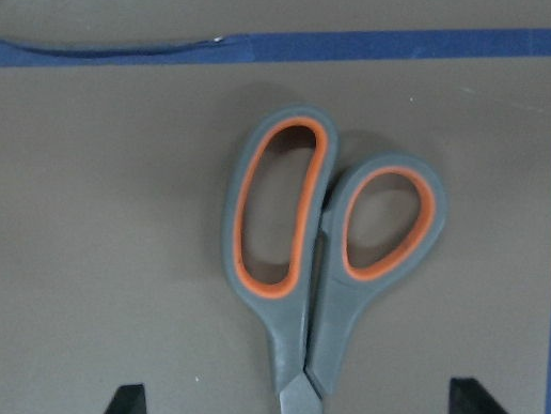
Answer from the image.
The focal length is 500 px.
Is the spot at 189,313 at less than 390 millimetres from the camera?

yes

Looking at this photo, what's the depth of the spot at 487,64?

around 183 millimetres

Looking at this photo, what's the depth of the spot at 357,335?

around 191 millimetres

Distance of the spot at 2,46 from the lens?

around 165 millimetres

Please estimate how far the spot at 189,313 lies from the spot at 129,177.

around 55 millimetres

